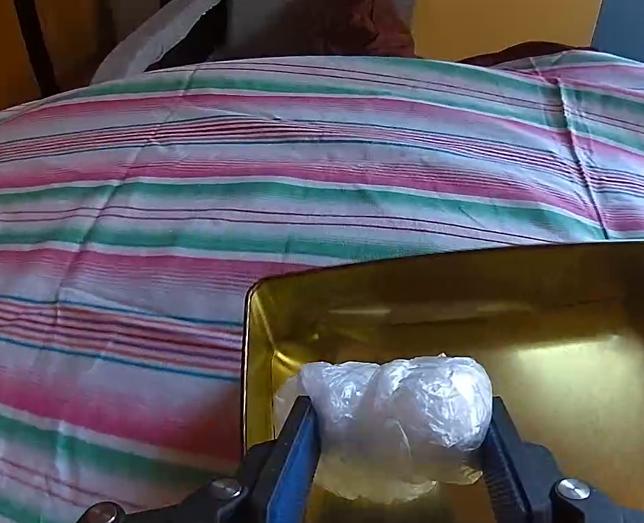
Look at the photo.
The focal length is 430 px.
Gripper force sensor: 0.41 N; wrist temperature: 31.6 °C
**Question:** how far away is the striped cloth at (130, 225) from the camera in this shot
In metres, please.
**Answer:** Looks like 0.267 metres.

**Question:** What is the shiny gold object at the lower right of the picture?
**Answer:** It looks like a gold-coloured tray or box with a raised rim.

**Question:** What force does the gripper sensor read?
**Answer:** 0.41 N

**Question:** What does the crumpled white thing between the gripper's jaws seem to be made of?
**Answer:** Thin plastic

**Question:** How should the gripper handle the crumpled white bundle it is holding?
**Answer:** Hold it with a gentle but steady grip, so the thin material doesn't tear or slip.

